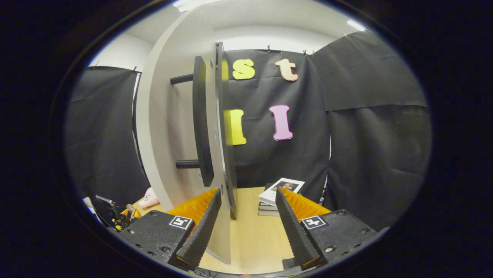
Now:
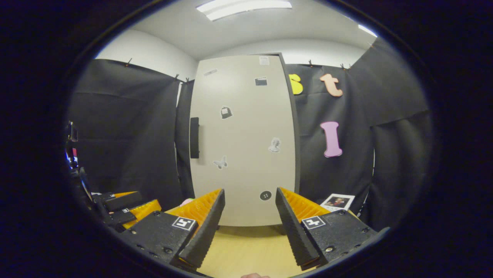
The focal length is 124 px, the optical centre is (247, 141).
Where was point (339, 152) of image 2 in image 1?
[290, 135]
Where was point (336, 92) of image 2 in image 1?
[290, 76]
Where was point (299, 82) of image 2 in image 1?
[251, 66]
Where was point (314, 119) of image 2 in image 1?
[263, 102]
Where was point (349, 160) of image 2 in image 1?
[301, 144]
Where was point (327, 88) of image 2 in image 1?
[282, 72]
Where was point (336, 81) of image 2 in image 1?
[292, 66]
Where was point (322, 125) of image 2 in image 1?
[271, 108]
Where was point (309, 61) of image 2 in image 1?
[268, 47]
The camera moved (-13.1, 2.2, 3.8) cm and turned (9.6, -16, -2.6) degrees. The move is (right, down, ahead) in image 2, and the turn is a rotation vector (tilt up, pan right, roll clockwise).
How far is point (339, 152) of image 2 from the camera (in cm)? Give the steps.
In image 1: (290, 135)
Lens distortion: too large to triangulate
Estimated depth ≈ 75.3 cm
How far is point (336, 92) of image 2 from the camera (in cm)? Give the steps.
In image 1: (290, 76)
Lens distortion: too large to triangulate
Estimated depth ≈ 78.7 cm
